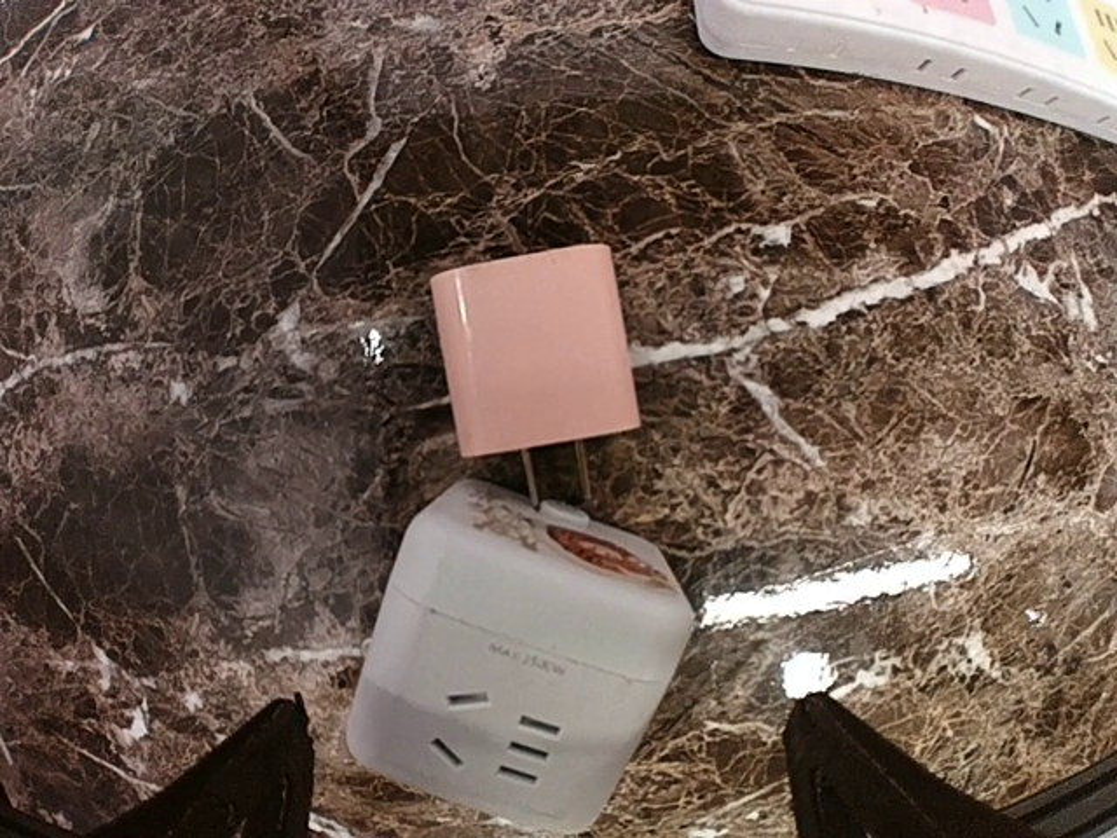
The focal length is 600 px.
If the white cube adapter at pixel (533, 629) were pushed toward the right edge of the photo, would it get horizontally farther from the colour-coded power strip at pixel (945, 39)?
No.
Suppose the frame were flipped horizontally; would the colour-coded power strip at pixel (945, 39) then be rightward of the white cube adapter at pixel (533, 629)?
No.
